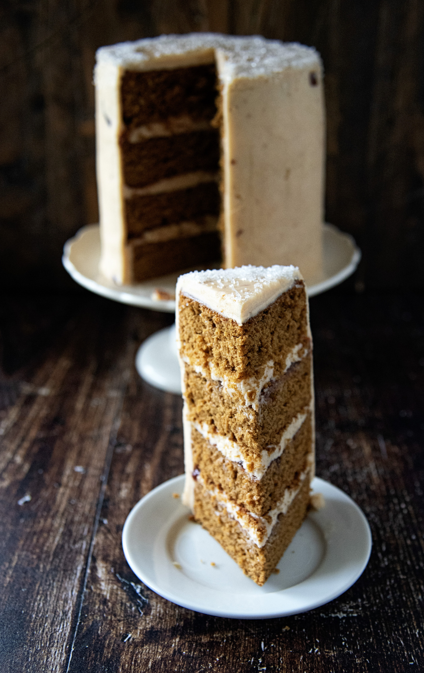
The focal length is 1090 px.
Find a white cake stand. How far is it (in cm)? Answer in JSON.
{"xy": [147, 295], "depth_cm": 87.0}
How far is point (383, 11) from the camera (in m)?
0.950
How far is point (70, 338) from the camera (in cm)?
100.3
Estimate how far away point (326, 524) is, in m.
0.722
